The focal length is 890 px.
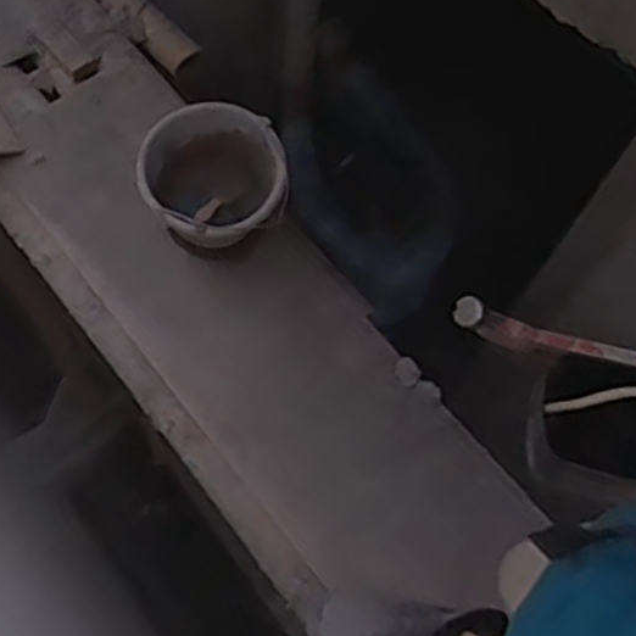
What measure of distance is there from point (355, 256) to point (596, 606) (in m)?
1.70

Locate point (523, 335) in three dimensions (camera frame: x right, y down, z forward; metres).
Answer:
(0.180, 0.011, 0.833)

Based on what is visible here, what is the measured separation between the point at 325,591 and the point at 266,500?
0.15 metres

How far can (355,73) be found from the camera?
6.615 ft

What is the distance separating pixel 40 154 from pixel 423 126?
945 mm

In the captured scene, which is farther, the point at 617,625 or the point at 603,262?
the point at 603,262

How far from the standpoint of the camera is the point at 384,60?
1.95 m

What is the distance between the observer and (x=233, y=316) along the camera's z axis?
1.43 meters

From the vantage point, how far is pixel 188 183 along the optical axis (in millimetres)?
1474

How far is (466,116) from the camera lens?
198.0cm

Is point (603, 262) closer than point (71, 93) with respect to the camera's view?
Yes

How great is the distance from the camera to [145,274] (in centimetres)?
145.6

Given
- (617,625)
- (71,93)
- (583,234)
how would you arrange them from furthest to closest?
1. (71,93)
2. (583,234)
3. (617,625)

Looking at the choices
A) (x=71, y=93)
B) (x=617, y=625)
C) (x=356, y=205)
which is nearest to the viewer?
(x=617, y=625)

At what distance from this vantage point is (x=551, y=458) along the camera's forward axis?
932 mm

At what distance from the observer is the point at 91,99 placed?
156.0 centimetres

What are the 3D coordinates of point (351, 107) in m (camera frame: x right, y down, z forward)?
(0.078, -0.499, 2.075)

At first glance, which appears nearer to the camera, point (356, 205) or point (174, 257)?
point (174, 257)

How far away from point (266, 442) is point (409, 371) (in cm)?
26.4

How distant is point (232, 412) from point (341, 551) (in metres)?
0.25

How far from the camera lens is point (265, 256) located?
4.747ft

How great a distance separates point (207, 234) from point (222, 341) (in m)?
0.18

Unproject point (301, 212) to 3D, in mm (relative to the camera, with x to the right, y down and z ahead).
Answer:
(-44, -267, 2220)
